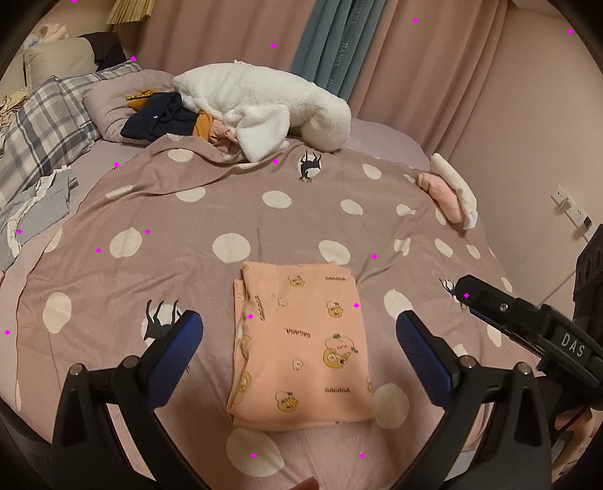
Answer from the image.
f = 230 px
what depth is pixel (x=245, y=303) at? Pixel (x=245, y=303) is at a depth of 296 mm.
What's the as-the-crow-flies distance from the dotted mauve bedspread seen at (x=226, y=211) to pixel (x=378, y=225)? In the real scene, the dotted mauve bedspread seen at (x=226, y=211) and pixel (x=378, y=225) are separated by 350 mm, point to point.
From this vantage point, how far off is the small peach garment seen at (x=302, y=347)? The range from the camera to the small peach garment seen at (x=302, y=347) is 272 mm.
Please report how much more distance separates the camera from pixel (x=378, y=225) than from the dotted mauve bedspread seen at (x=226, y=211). Along the optical axis, pixel (x=378, y=225) is offset behind the dotted mauve bedspread seen at (x=226, y=211) by 116 mm.
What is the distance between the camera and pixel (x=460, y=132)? From where the picture was taken, pixel (x=460, y=132) is about 1203 mm away.
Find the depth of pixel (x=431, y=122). Along the camera's viewing axis, pixel (x=431, y=122) is 1188 mm out.
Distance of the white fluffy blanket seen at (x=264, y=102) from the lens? In camera coordinates, the white fluffy blanket seen at (x=264, y=102) has a depth of 506 mm.
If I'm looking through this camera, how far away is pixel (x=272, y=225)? Pixel (x=272, y=225) is at a depth of 431 mm.
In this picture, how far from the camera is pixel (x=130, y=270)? The camera depth at pixel (x=130, y=270) is 270 mm.
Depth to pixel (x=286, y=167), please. From the viewpoint of this photo, pixel (x=286, y=167) is 587 mm away.
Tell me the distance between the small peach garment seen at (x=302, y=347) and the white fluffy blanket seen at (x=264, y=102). The segment joining the small peach garment seen at (x=302, y=347) and the white fluffy blanket seen at (x=264, y=102) has a length of 557 mm.
